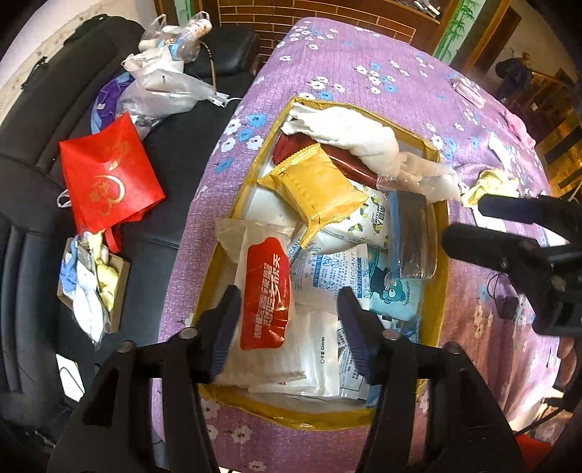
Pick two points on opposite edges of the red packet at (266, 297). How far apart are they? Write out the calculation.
Actual size ≈ 7.7 cm
Opposite edges: (263, 349), (270, 236)
Size in the image = sqrt((270 - 263)^2 + (349 - 236)^2) = 113 px
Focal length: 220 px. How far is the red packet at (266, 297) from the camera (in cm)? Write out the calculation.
Distance = focal length * actual size / size in the image = 220 * 7.7 / 113 = 15.0 cm
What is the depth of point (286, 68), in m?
0.271
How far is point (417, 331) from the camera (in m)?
0.161
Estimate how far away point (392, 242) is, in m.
0.179
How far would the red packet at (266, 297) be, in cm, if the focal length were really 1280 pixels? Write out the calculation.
Distance = focal length * actual size / size in the image = 1280 * 7.7 / 113 = 87.2 cm
